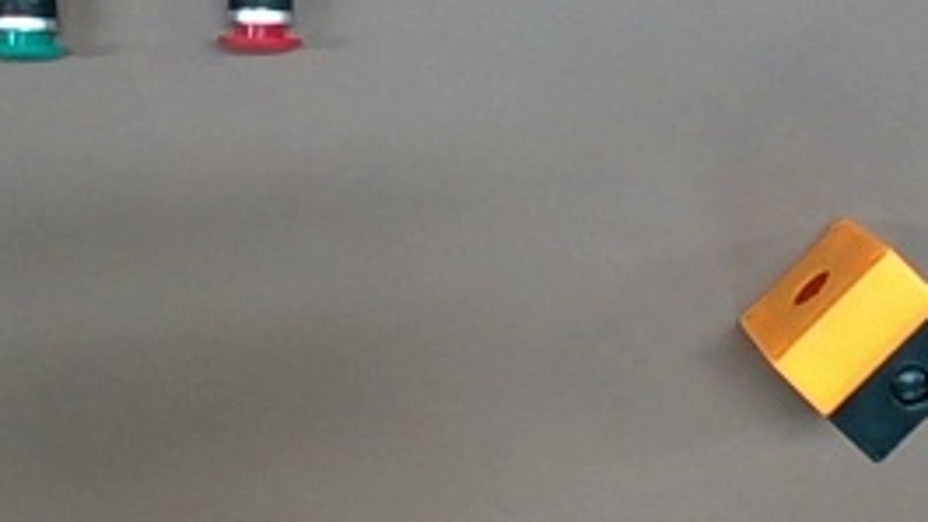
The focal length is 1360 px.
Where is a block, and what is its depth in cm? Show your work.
Position in the image: (852, 331)
Edges: (806, 395), (922, 278)
Size in pixels = √((922 − 806)² + (395 − 278)²) = 165 px
True size ≈ 7.1 cm
Depth = focal length × true size / size in pixels = 1360 × 7.1 / 165 = 58.5 cm
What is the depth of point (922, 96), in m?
0.650
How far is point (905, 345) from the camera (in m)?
0.582
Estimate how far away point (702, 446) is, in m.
0.670
